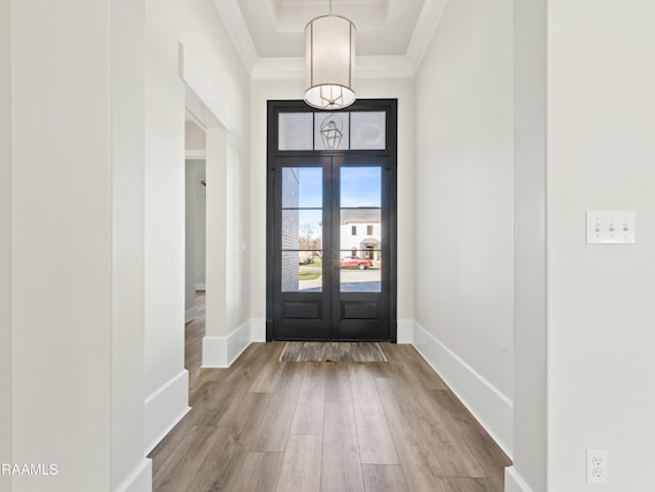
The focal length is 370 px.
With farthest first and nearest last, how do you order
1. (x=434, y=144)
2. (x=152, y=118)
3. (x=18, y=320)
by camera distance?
(x=434, y=144) → (x=152, y=118) → (x=18, y=320)

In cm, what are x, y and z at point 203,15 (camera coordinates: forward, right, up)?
(275, -94, 174)

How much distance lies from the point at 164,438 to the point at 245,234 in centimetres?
235

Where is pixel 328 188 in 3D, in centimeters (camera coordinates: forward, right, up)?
(434, 1, 68)

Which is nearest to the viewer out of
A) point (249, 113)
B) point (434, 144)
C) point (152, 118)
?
point (152, 118)

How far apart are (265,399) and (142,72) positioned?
2137mm

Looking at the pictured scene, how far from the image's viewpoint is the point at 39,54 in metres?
1.25

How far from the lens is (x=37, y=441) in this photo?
1.22 meters

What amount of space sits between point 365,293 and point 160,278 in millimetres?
2677

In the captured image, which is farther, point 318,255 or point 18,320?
point 318,255

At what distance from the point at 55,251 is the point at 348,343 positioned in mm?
3386

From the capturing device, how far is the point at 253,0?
3.29m

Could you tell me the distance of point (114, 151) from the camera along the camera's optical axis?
130cm

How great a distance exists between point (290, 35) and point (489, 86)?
2.43m

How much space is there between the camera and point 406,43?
397 centimetres

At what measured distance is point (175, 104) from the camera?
2.30 meters

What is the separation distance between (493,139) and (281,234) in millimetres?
2707

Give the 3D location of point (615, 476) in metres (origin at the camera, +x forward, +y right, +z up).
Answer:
(1.25, 0.97, -0.78)

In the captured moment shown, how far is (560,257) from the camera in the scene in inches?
49.4

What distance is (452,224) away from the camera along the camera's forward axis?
114 inches

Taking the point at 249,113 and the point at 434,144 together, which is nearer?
the point at 434,144

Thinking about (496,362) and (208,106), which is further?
(208,106)

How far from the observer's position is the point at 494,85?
84.3 inches
